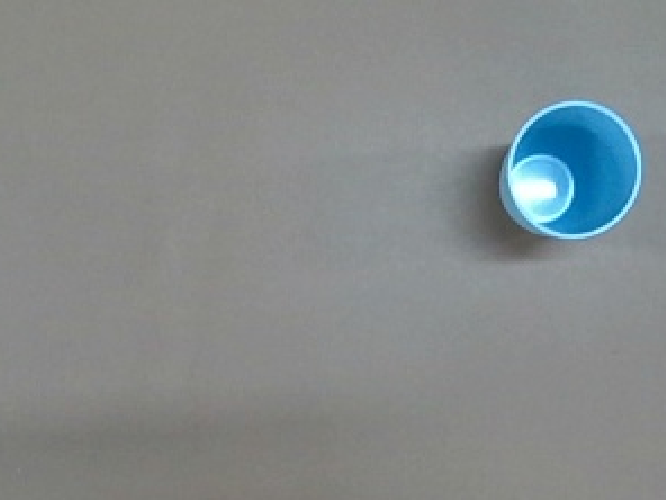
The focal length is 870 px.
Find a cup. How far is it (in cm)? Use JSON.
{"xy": [570, 181], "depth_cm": 60.4}
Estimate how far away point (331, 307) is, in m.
0.625
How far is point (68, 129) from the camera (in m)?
0.613
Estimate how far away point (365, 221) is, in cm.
61.7
